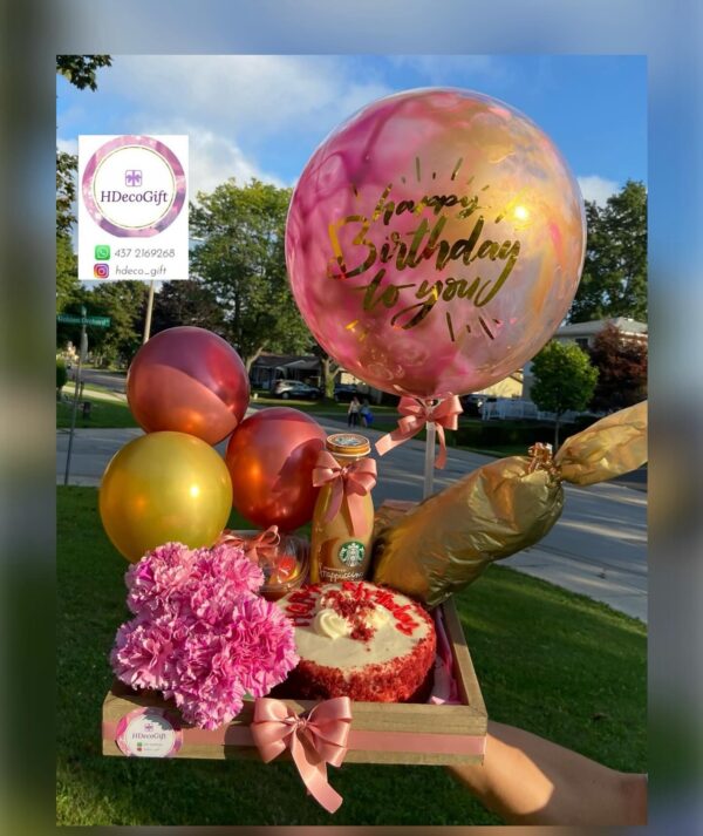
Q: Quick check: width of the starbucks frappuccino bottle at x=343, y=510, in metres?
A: roughly 0.060 m
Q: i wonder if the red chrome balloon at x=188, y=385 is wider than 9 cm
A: yes
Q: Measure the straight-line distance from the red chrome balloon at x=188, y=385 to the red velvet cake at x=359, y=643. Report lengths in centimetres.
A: roughly 33.0 cm
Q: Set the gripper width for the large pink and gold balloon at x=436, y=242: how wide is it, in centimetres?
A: About 29.1 cm, judging by the image.
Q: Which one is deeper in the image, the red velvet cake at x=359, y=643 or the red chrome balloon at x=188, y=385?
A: The red chrome balloon is deeper.
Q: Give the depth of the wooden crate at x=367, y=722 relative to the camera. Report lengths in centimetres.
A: 70.4 cm.
